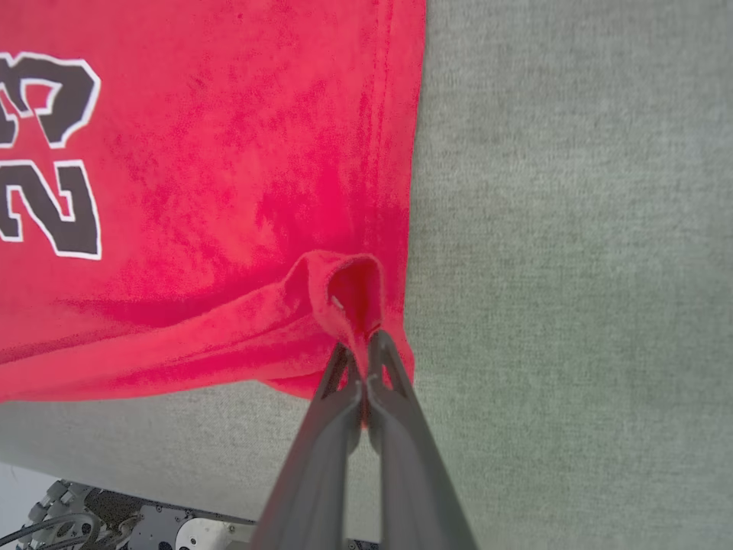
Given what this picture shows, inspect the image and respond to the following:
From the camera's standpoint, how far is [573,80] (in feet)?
0.385

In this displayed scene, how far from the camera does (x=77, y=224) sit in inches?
6.50

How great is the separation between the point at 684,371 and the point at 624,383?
0.018 meters

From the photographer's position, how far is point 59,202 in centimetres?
16.6

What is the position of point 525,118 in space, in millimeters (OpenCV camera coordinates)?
(51, -51, 122)

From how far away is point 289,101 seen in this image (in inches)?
5.34

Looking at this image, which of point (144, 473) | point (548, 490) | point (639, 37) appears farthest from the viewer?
point (144, 473)

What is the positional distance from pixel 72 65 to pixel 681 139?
0.766ft

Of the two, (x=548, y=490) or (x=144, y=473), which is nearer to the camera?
(x=548, y=490)

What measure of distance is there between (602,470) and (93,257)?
22.4 cm

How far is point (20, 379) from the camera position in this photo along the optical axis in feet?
0.610

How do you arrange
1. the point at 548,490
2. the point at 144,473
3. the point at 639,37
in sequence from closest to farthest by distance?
1. the point at 639,37
2. the point at 548,490
3. the point at 144,473

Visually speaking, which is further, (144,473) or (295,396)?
(144,473)

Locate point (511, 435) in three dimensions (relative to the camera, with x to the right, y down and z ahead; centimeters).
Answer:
(5.3, 5.9, 13.8)

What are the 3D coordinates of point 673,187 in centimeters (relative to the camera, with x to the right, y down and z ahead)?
(9.4, -2.7, 11.4)

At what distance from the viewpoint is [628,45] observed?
11.3cm

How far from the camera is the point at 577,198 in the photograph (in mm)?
121

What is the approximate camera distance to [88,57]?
0.154 metres

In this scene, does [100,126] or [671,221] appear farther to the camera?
[100,126]

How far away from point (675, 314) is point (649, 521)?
3.02 inches

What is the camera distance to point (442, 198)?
13.1cm

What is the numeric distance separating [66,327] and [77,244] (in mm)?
42

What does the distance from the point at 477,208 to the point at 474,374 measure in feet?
0.196
